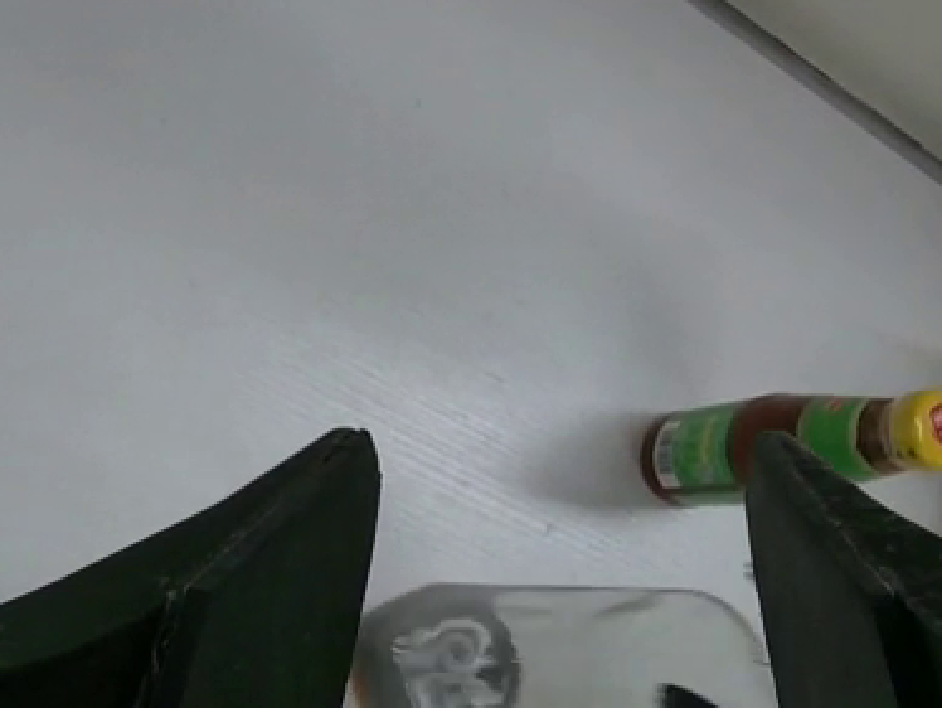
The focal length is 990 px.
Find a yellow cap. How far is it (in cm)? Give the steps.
Position in the image: (925, 419)
Opposite edges: (929, 391), (929, 467)
Apparent span = 467 − 391 = 76 px
Physical span ≈ 2.9 cm
Distance from the camera = focal length × physical span ÷ apparent span = 990 × 2.9 ÷ 76 = 37.8 cm
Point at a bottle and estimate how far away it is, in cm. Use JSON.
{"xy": [870, 437], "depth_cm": 39.9}
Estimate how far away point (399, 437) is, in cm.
47.2
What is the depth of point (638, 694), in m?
0.505
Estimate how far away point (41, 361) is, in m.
0.404
